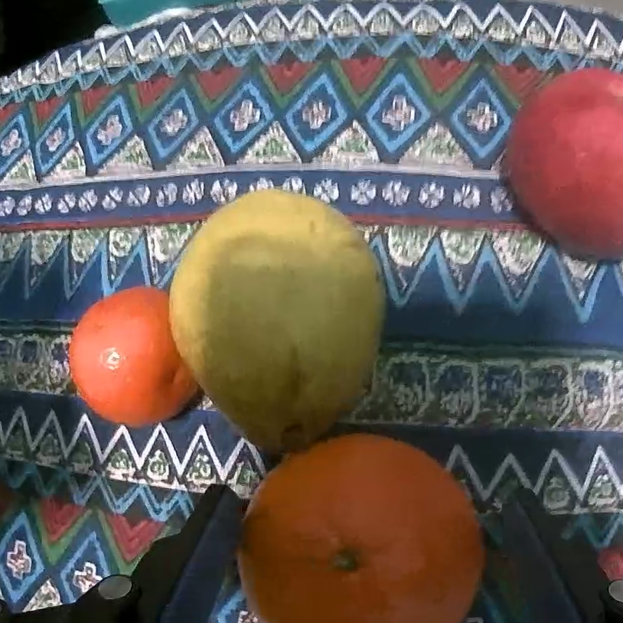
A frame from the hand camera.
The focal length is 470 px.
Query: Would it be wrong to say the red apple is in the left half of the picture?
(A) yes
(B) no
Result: (A) yes
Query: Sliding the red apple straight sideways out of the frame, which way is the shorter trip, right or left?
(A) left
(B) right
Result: (B) right
